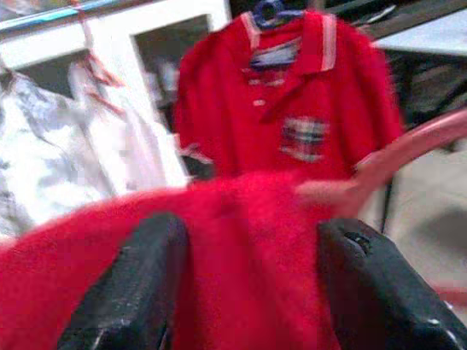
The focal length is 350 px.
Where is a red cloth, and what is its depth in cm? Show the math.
Position in the image: (224, 98)
Endpoints: (178, 95), (393, 95)
Span in pixels = 393 - 178 = 215 px
Physical span: about 40.5 cm
Distance = focal length * physical span / span in pixels = 350 * 40.5 / 215 = 65.9 cm
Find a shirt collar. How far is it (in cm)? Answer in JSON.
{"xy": [317, 55], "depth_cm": 59.3}
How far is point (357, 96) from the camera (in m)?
0.617
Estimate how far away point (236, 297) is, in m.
0.100
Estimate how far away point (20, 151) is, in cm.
40.9
